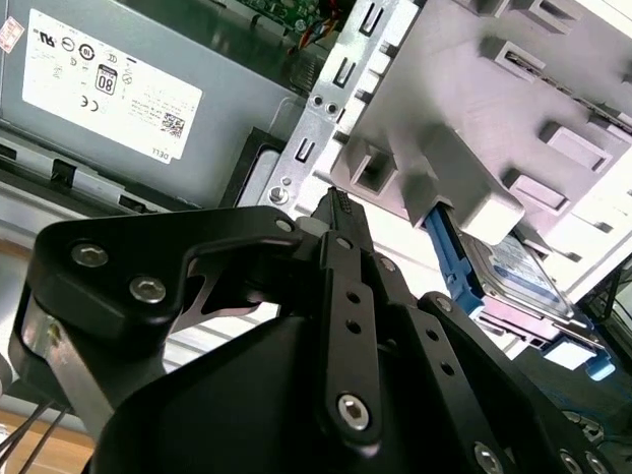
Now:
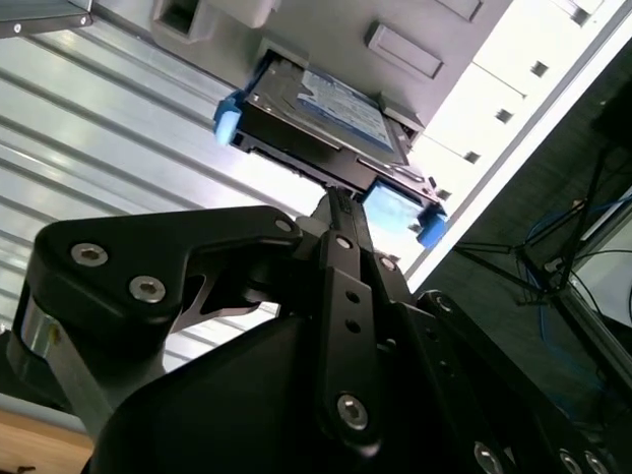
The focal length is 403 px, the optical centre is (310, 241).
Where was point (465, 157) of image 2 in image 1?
[568, 256]
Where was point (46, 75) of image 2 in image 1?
hidden
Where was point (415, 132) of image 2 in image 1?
[545, 255]
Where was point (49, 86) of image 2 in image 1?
hidden
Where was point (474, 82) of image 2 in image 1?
[585, 206]
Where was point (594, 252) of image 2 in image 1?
out of view
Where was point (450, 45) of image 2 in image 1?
[572, 184]
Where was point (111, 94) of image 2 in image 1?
hidden
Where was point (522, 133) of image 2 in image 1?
[621, 241]
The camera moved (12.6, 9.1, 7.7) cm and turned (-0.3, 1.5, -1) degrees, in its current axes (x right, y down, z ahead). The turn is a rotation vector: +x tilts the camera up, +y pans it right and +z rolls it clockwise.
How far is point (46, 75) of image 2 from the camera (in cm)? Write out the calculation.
In image 1: hidden, so can't triangulate
Depth ~ 31.3 cm
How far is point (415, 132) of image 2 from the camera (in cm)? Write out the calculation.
In image 1: (545, 255)
Lens distortion: small
Without the rotation = (545, 255) rotated by (0.3, -1.5, 1) degrees = (531, 257)
Disparity in y = 257 - 132 = 125 px
Pixels from centre = 257 - 241 = 16 px
Depth = (focal length * move down - pixels from centre * move ahead) / disparity = (403 * 9.1 - 16 * 7.7) / 125 = (3667.3 - 123.2) / 125 = 3544.1 / 125 = 28.4 cm
